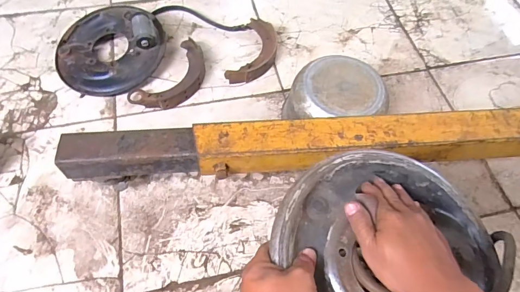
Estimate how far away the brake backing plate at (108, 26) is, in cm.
90.8
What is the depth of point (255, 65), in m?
0.933
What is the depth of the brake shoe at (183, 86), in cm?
89.6
